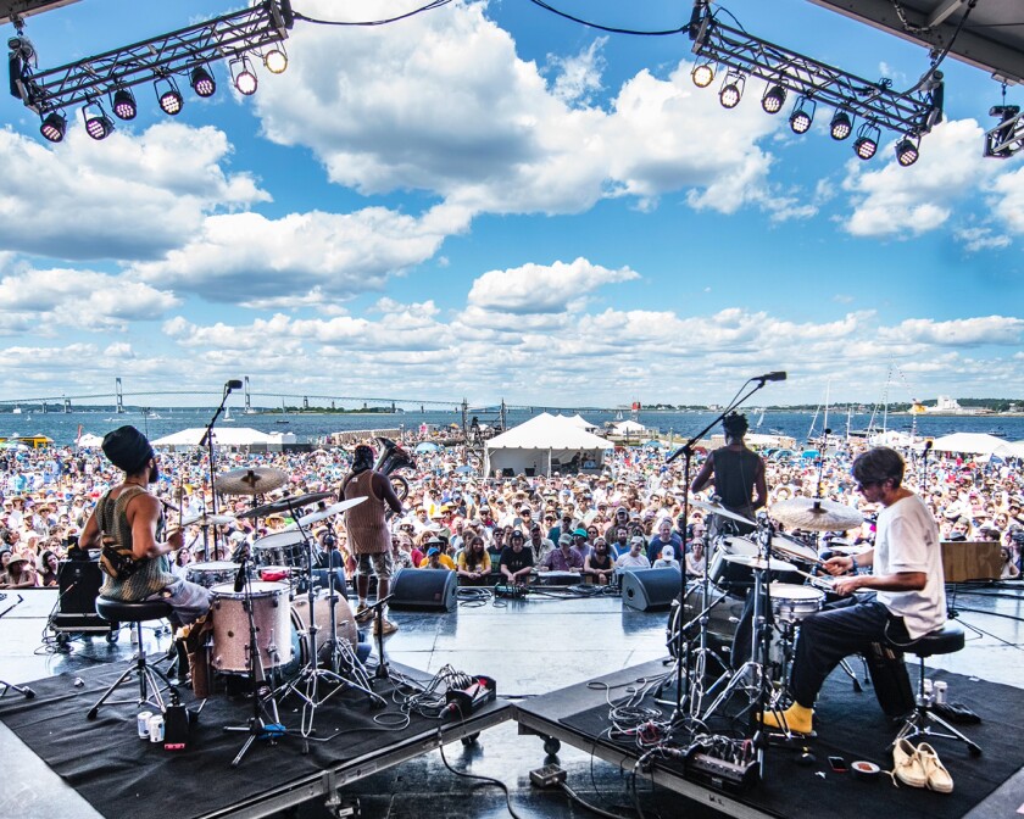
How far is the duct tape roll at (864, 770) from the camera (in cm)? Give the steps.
Edge pixels: (851, 769), (881, 769)
Physical size across the line of sight ≈ 12.3 cm
Size in the image = 881 - 851 = 30 px
Focal length ≈ 660 px
Depth = focal length · physical size / size in the image = 660 · 12.3 / 30 = 270.6 cm
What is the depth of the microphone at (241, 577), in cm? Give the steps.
Edge pixels: (245, 562), (235, 591)
Physical size across the line of sight ≈ 15.1 cm
Size in the image = √((245 - 235)² + (591 - 562)²) = 31 px
Depth = focal length · physical size / size in the image = 660 · 15.1 / 31 = 321.5 cm
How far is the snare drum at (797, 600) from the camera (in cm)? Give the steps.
Edge pixels: (770, 599), (825, 599)
Physical size across the line of sight ≈ 26.4 cm
Size in the image = 825 - 770 = 55 px
Depth = focal length · physical size / size in the image = 660 · 26.4 / 55 = 316.8 cm
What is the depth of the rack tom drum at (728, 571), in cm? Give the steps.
Edge pixels: (737, 536), (737, 596)
Physical size across the line of sight ≈ 35.0 cm
Size in the image = 596 - 536 = 60 px
Depth = focal length · physical size / size in the image = 660 · 35.0 / 60 = 385.0 cm
